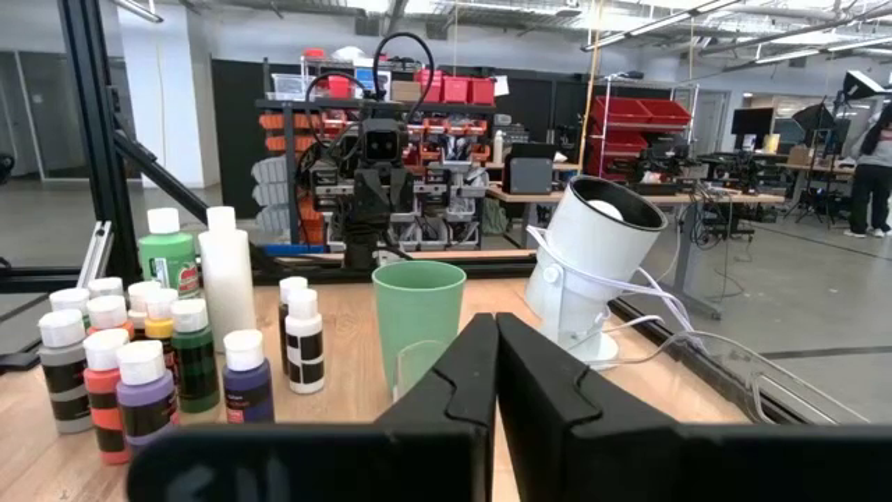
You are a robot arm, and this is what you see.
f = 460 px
- How much approach distance remains between the fingertips and the red paint bottle at (x=106, y=340)? Report lengths in cm. Digits only.
= 18.9
- Check the wrist cam and decide if the hand goes up or down to aim at the red paint bottle at (x=106, y=340).
= down
- quick check: the red paint bottle at (x=106, y=340) left or right of the tool tip
= left
- sideways offset the white cap at (x=60, y=325) vs gripper
Report lengths in cm. Digits only. Use signs: + is right.
= -31.8
- After a 30 cm push forward along its pointing axis, is the end effector still shy of the white cap at (x=60, y=325)? (Y/N)
= N
